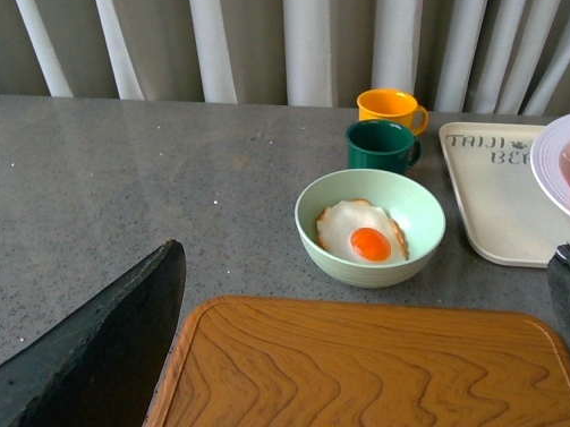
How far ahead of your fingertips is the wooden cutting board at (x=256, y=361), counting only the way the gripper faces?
13.0cm along the approach axis.

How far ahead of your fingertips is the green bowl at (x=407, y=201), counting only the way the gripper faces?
28.6cm along the approach axis.

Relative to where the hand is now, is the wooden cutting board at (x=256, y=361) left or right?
The wooden cutting board at (x=256, y=361)? left.

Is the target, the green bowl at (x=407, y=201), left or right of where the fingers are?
For the green bowl at (x=407, y=201), it's right.

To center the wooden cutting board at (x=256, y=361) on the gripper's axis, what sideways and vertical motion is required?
It's 5.6cm to the left and 21.6cm down.

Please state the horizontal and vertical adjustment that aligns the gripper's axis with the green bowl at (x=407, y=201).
It's 7.5cm to the right and 18.5cm down in the gripper's frame.

